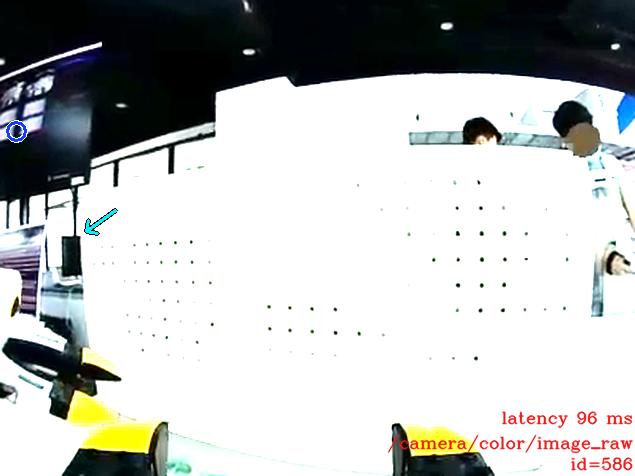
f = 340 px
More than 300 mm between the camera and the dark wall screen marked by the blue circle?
Yes
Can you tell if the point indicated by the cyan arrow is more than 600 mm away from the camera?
No
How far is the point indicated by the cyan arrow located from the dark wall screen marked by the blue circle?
406 mm
